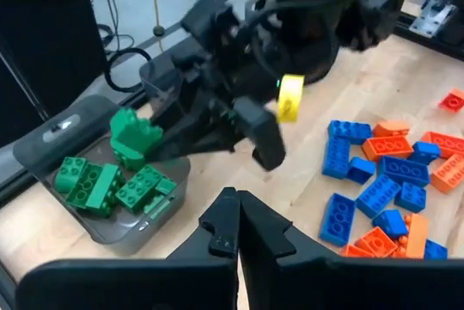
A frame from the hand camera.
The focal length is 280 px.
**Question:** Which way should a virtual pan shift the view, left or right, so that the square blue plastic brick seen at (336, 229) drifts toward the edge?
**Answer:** left

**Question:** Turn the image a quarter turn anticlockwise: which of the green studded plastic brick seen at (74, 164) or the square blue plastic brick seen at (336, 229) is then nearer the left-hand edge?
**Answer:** the green studded plastic brick

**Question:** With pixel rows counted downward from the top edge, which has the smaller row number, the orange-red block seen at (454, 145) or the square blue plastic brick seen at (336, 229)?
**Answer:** the orange-red block

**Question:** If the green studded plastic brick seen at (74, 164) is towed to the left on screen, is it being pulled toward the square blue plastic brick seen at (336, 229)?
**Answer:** no

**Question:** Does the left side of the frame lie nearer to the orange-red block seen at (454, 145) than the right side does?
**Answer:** no

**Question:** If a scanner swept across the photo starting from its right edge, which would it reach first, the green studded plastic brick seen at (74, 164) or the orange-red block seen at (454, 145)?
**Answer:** the orange-red block

